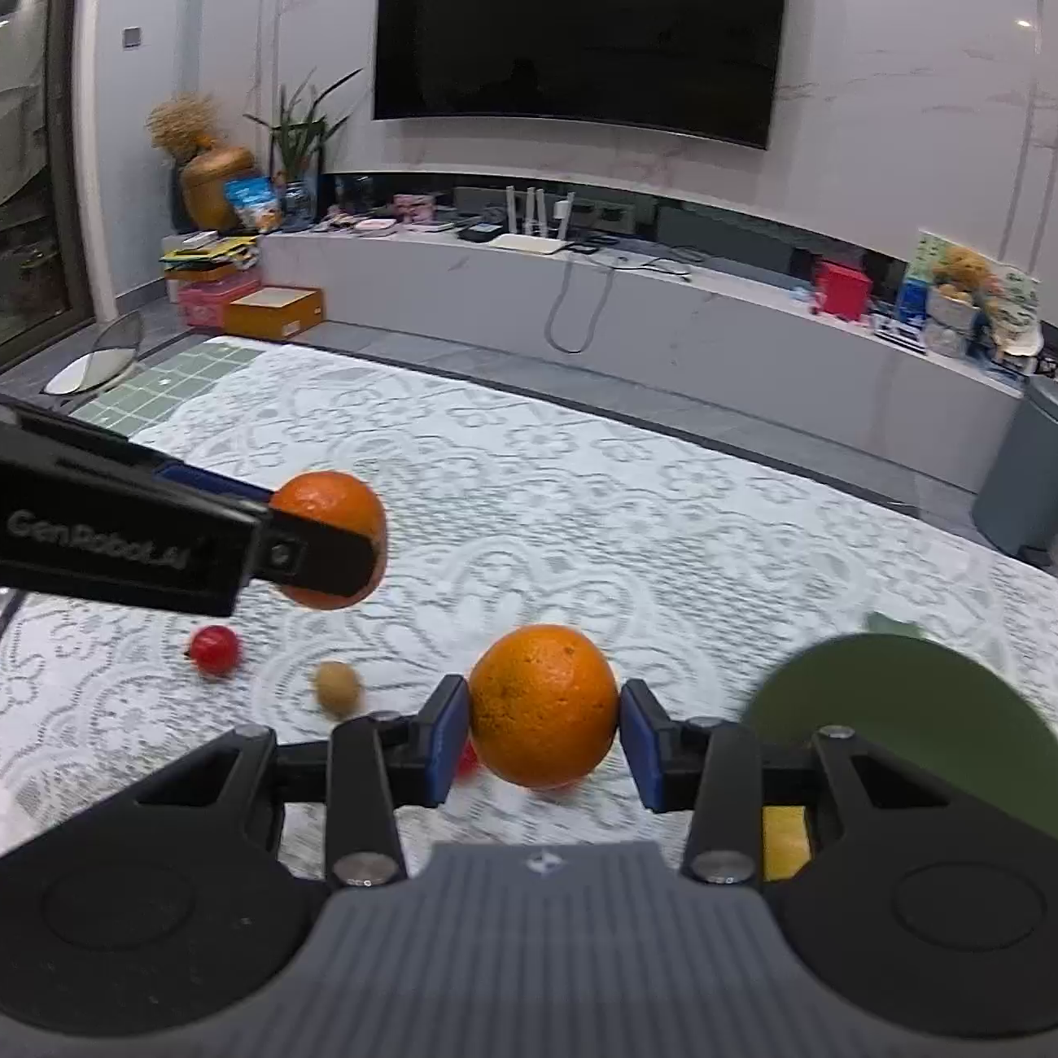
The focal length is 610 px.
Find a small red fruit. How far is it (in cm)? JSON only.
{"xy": [213, 648], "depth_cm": 30.3}
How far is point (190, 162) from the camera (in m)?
1.699
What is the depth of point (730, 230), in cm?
151.8
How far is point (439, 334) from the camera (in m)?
1.755
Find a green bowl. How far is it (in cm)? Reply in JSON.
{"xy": [928, 703], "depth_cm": 25.9}
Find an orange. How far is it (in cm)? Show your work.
Pixel: (544, 692)
Edges: (541, 625), (546, 787)
Size in the image = √((546 - 541)² + (787 - 625)²) = 162 px
Real size ≈ 4.0 cm
Depth = focal length × real size / size in the image = 610 × 4.0 / 162 = 15.1 cm
